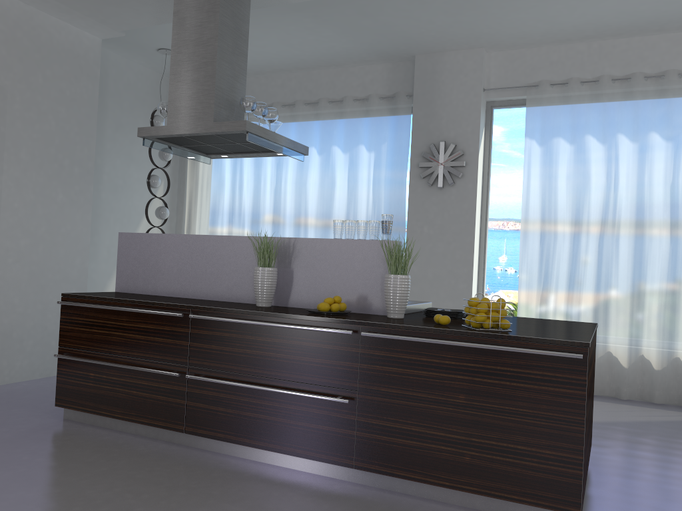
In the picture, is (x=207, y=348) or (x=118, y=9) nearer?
(x=207, y=348)

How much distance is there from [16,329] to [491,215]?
15.4 feet

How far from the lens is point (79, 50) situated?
18.0 ft

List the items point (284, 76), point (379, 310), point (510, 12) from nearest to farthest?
point (379, 310)
point (510, 12)
point (284, 76)

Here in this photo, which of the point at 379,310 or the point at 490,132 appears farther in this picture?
the point at 490,132

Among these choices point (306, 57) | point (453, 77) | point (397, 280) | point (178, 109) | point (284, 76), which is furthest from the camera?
point (284, 76)

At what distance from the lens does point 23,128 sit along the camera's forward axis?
197 inches

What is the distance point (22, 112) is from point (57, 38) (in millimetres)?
793

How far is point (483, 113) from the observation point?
6.30 metres

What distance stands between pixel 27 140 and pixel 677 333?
6.03 meters

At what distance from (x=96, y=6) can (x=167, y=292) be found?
2597 millimetres

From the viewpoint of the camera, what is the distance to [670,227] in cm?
545

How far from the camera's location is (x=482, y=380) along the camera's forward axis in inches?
110

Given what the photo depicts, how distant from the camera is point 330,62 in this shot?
22.7 ft

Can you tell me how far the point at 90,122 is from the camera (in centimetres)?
562

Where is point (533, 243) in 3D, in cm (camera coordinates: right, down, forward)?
(195, -12, 599)

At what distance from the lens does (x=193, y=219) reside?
308 inches

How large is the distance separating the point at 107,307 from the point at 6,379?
193cm

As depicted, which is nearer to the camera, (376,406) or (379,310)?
(376,406)

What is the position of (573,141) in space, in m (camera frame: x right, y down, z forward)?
(2.30, -1.13, 5.83)

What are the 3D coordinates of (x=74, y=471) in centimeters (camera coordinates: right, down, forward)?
(-138, 112, 306)

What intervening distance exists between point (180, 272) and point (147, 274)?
0.31 m

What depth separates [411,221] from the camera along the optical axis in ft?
21.2
